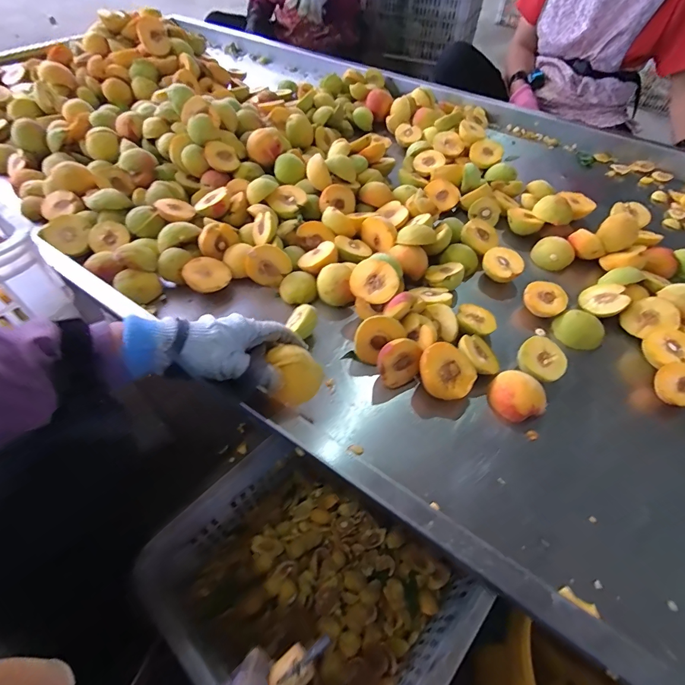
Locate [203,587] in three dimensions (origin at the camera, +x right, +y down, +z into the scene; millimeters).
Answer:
(-216, 382, 584)

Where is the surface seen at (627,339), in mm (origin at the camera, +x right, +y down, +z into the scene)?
(437, -5, 575)

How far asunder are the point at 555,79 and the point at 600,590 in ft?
4.406

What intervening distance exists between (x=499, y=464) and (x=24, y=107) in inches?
46.47

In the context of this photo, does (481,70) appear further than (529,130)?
Yes

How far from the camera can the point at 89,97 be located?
0.910 metres

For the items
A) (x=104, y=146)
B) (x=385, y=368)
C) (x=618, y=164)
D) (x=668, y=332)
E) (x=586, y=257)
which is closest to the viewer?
(x=385, y=368)

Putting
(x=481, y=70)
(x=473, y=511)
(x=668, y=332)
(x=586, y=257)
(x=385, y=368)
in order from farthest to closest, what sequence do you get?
(x=481, y=70)
(x=586, y=257)
(x=668, y=332)
(x=385, y=368)
(x=473, y=511)

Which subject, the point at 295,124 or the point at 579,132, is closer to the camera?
the point at 295,124

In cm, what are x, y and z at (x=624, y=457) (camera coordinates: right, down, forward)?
(34.0, 13.9, 45.3)

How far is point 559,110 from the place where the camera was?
3.768ft

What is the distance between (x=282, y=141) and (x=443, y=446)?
67.7 centimetres

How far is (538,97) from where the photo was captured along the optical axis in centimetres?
116.2

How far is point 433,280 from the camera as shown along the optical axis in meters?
0.597

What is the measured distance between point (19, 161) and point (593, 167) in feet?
4.163

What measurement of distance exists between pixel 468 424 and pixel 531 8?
131.4cm

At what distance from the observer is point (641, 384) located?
1.747 ft

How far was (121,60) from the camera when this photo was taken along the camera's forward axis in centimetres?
92.1

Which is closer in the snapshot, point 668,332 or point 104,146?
point 668,332

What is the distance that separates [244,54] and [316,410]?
1427 millimetres

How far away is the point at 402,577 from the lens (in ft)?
2.023

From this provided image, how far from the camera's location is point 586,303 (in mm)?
590

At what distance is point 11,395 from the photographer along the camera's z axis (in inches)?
10.87
